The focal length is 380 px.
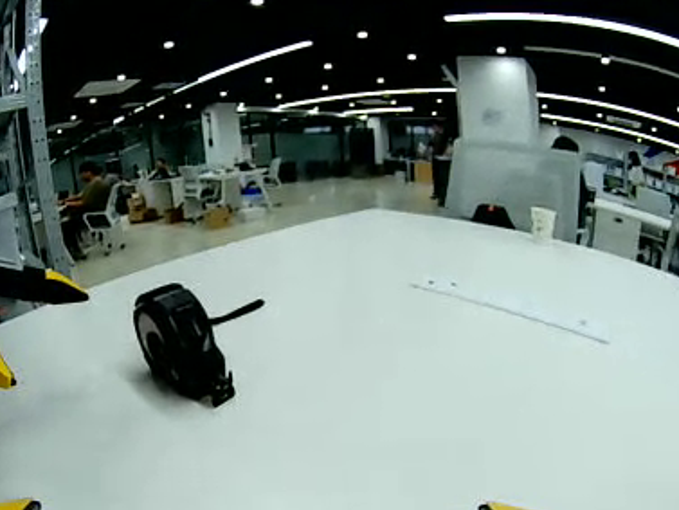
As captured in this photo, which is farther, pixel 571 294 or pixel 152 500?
pixel 571 294

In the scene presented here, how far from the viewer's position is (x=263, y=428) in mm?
255

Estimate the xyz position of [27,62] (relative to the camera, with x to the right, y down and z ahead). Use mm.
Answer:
(-767, -575, 671)

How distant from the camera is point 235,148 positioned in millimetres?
5651

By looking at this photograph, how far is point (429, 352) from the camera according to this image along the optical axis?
14.45 inches

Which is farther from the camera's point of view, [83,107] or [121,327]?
[83,107]

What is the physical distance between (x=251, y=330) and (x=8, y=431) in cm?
27.8

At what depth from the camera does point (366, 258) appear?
2.229 ft

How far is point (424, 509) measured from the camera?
0.186 meters

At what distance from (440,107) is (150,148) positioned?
4.681 metres

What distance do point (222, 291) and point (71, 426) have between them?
1.031 feet

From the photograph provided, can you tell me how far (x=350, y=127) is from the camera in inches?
231.83

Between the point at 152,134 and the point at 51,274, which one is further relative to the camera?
the point at 152,134

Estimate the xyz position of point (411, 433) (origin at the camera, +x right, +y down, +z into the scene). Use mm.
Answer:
(57, 125, 253)

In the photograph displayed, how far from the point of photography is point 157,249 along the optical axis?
141.07 inches

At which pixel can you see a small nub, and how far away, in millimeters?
(217,390), 280 millimeters

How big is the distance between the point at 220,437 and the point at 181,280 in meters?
0.393

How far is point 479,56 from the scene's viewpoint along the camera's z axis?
181.92 inches
